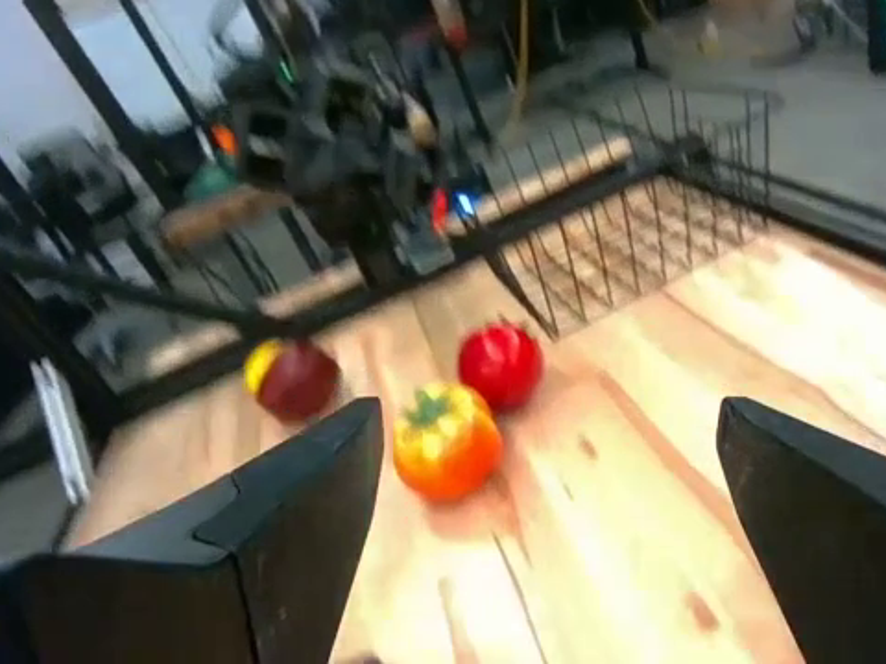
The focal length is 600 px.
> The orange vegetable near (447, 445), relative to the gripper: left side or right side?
Left, as far as I can tell.
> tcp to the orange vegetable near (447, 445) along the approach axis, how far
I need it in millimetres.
Estimated 239 mm.
